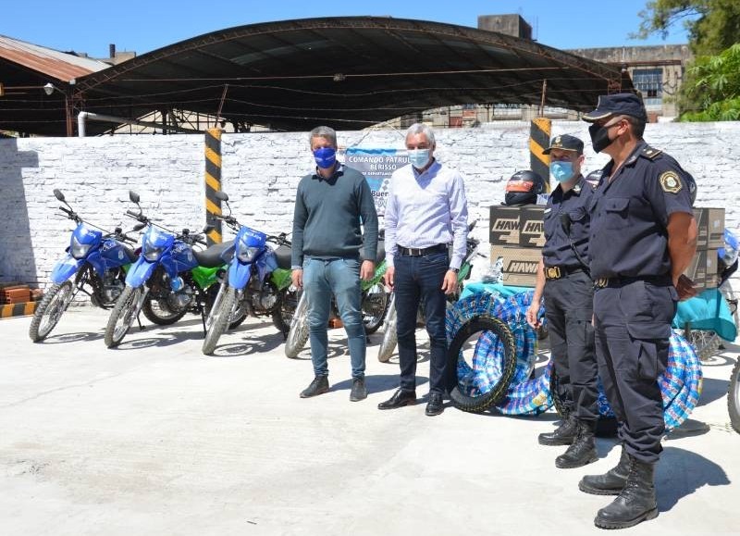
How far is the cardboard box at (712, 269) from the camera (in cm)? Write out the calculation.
Edges: (711, 249), (711, 287)
Real span ~ 29.1 cm
Span in pixels = 287 - 249 = 38 px
Focal length ~ 790 px
Distance = focal length * real span / span in pixels = 790 * 29.1 / 38 = 605.0 cm
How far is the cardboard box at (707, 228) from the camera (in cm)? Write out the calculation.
Edges: (709, 207), (709, 249)
Real span ~ 32.4 cm
Span in pixels = 249 - 207 = 42 px
Distance = focal length * real span / span in pixels = 790 * 32.4 / 42 = 609.4 cm
